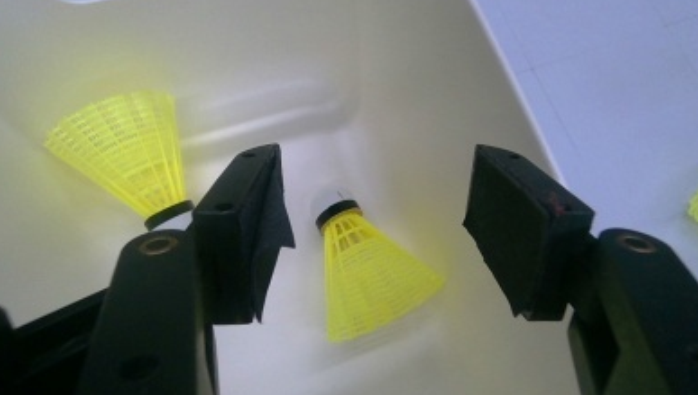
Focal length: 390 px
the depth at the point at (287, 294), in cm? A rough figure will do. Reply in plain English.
Relative to the camera, the point at (287, 294) sits at a depth of 23 cm.
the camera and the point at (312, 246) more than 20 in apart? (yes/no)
no
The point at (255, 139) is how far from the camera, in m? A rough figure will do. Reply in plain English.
The distance between the lens and the point at (255, 139) is 0.24 m.
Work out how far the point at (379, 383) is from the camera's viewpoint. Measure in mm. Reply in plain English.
The camera is separated from the point at (379, 383) by 217 mm.
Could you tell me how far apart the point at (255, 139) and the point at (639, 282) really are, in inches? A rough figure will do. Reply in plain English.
Straight-line distance, the point at (255, 139) to the point at (639, 282): 9 in.
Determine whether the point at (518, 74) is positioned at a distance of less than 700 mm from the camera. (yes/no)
yes
